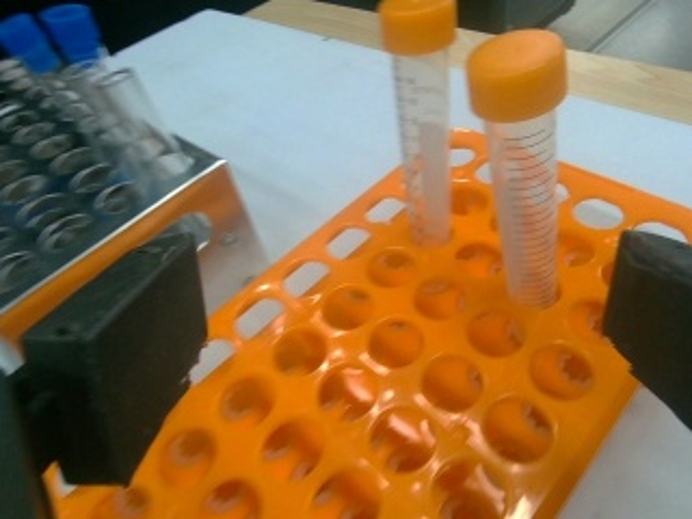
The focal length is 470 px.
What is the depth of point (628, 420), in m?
0.172
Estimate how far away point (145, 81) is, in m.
0.428
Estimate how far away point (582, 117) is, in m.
0.298
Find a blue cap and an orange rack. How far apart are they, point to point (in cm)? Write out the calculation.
Blue cap: at (76, 37), depth: about 18.4 cm
Orange rack: at (411, 398), depth: about 13.8 cm
Difference in the image plane: about 18.1 cm
Depth difference = 18.4 - 13.8 = 4.6 cm
Distance = sqrt(difference in the image plane^2 + depth difference^2) = sqrt(18.1^2 + 4.6^2) = 18.7 cm
